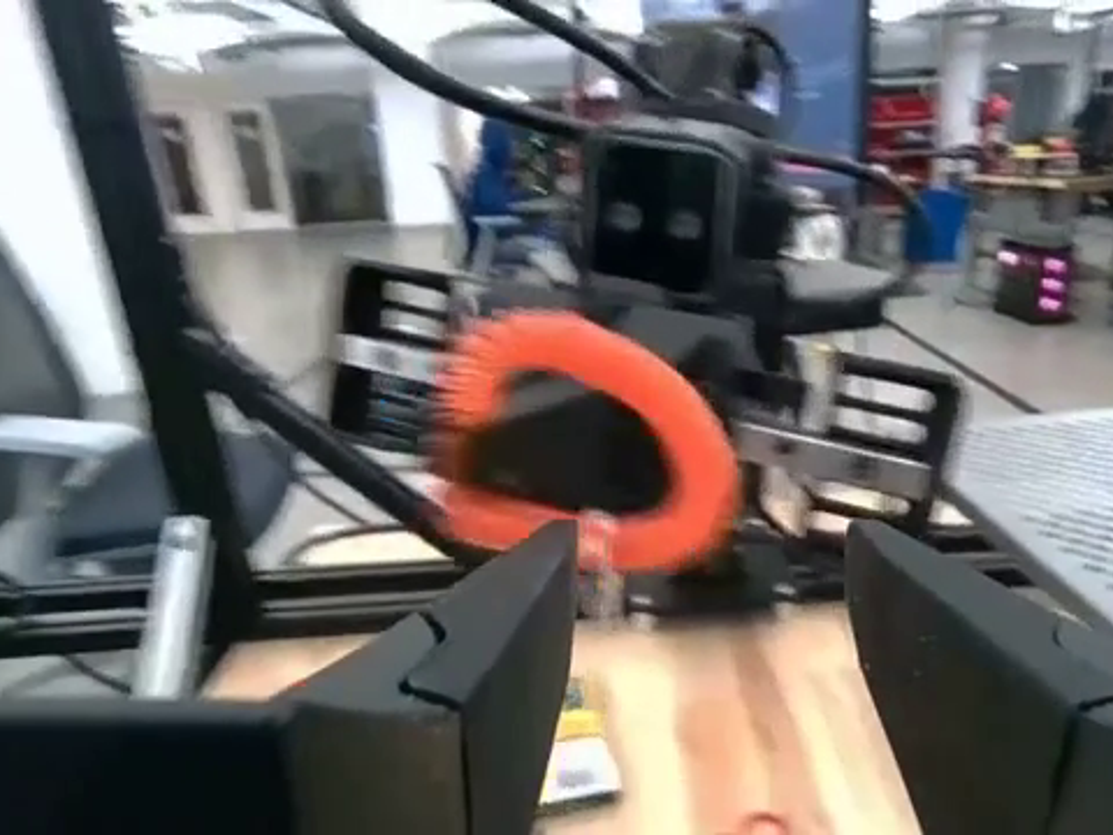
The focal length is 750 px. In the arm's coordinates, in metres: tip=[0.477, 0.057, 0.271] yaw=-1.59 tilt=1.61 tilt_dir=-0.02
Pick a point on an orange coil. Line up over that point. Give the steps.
Orange coil: pixel (555, 344)
Going straight down, the gripper lands: below the image
Offset right in the image ≈ -0.024 m
Offset up in the image ≈ 0.032 m
Image right, in the arm's axes = (cos(yaw), sin(yaw)) = (cos(-1.59), sin(-1.59)) = (-0.019, -1.000)
Image up, in the arm's axes = (-sin(yaw), cos(yaw)) = (1.000, -0.019)
Move = offset right × image right + offset up × image up = -0.024 × (-0.019, -1.000) + 0.032 × (1.000, -0.019) = (0.032, 0.023) m
Target = tip + move = (0.477, 0.057) + (0.032, 0.023) = (0.509, 0.080) m
Length of the move = √(0.032² + 0.023²) = 0.039 m
Lined up to begin with (within 0.02 m)? 0.039 ≥ 0.02, so no
